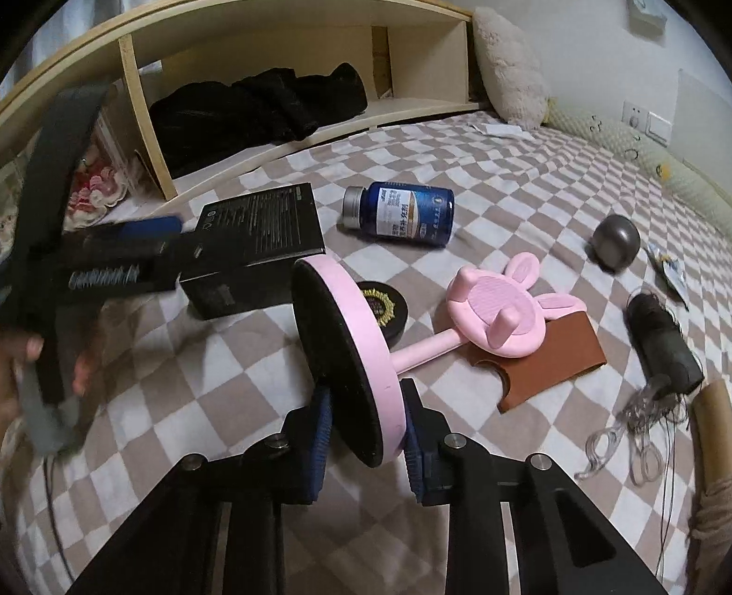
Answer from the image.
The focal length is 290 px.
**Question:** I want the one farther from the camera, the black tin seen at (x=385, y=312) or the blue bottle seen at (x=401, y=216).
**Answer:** The blue bottle lies farther out.

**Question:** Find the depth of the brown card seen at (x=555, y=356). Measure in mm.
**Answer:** The brown card seen at (x=555, y=356) sits about 159 mm away.

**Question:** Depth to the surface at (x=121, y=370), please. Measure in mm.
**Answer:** About 158 mm.

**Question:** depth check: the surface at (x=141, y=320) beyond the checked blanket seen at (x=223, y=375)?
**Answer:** yes

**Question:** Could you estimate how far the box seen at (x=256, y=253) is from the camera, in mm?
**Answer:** Around 173 mm.

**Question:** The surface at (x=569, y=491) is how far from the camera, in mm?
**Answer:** Its depth is about 46 mm.

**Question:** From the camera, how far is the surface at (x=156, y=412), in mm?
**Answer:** 140 mm.

